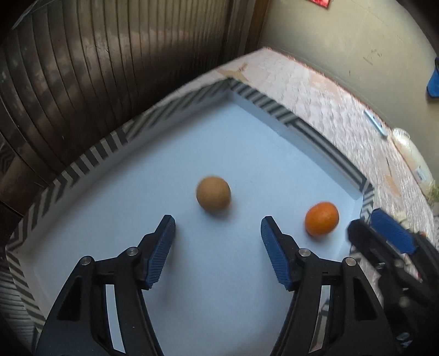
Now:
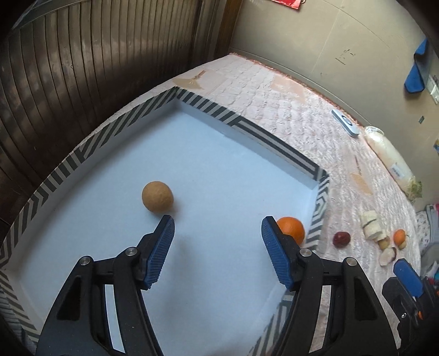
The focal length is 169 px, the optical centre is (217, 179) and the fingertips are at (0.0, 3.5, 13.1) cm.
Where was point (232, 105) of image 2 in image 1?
[282, 101]
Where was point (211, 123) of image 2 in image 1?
[265, 119]
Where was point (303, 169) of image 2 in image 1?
[350, 176]
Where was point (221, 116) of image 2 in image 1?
[276, 113]
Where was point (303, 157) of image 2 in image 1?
[348, 161]
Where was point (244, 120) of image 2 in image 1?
[300, 120]
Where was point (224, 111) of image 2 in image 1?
[280, 109]
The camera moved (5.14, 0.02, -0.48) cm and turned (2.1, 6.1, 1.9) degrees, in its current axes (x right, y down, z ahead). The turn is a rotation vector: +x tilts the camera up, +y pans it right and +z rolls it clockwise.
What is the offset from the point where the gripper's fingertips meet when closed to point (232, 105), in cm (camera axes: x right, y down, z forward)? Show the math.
In image 1: (282, 101)
Lens distortion: too large to triangulate
Estimated depth ≈ 26.1 cm
Right of the camera ≈ 2.5 cm
Down from the camera ≈ -12.2 cm
Offset = (right, down, depth) − fingertips = (2.5, -12.2, 26.1) − (0.0, 3.5, 13.1) = (2.5, -15.7, 13.0) cm
Between the fingers? no
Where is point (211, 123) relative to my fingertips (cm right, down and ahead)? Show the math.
In image 1: (265, 119)
Lens distortion: too large to triangulate
Estimated depth ≈ 21.0 cm
Right of the camera ≈ -0.7 cm
Down from the camera ≈ -7.2 cm
Offset = (right, down, depth) − fingertips = (-0.7, -7.2, 21.0) − (0.0, 3.5, 13.1) = (-0.7, -10.7, 7.9) cm
Between the fingers? no
